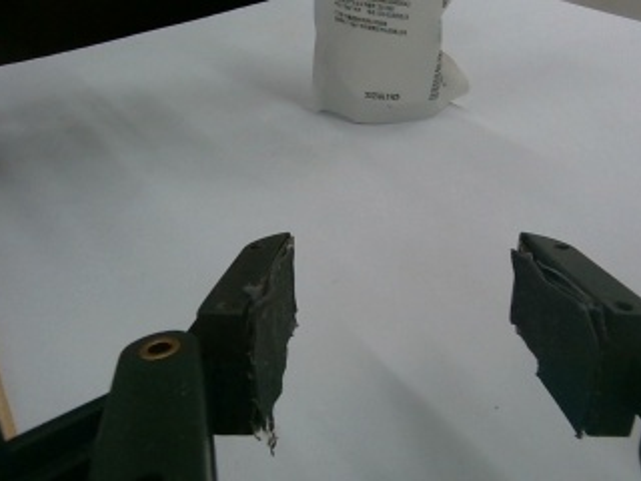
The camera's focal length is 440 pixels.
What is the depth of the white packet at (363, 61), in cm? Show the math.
Physical size ~ 8.0 cm
Edge pixels: (315, 61), (451, 61)
Apparent size = 451 - 315 = 136 px
Distance from the camera = focal length * physical size / apparent size = 440 * 8.0 / 136 = 25.9 cm
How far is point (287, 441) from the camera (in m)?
0.135
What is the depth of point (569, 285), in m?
0.078
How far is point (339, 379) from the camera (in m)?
0.149
